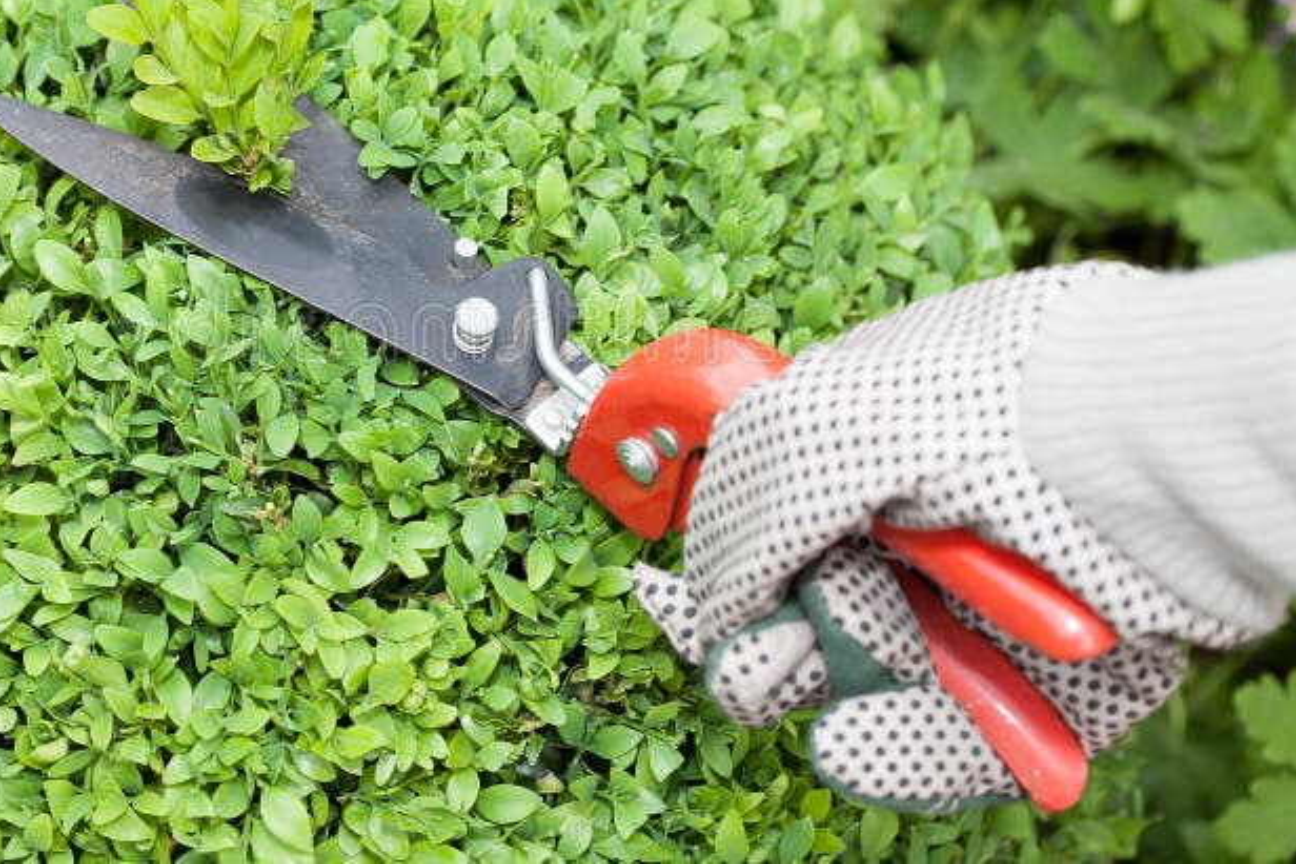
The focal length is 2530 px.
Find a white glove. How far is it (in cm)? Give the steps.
Position in the image: (842, 589)
Endpoints: (842, 337), (968, 799)
Size in the image = √((968 − 842)² + (799 − 337)²) = 479 px
True size ≈ 10.8 cm
Distance from the camera = focal length × true size ÷ size in the image = 2530 × 10.8 ÷ 479 = 57.0 cm
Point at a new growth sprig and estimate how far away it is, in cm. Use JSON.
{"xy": [221, 32], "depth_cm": 61.6}
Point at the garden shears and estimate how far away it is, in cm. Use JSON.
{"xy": [562, 387], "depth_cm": 62.8}
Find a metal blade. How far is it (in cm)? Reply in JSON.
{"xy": [316, 240], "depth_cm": 64.4}
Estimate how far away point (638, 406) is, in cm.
61.2
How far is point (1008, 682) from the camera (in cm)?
58.6
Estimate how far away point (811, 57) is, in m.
0.74
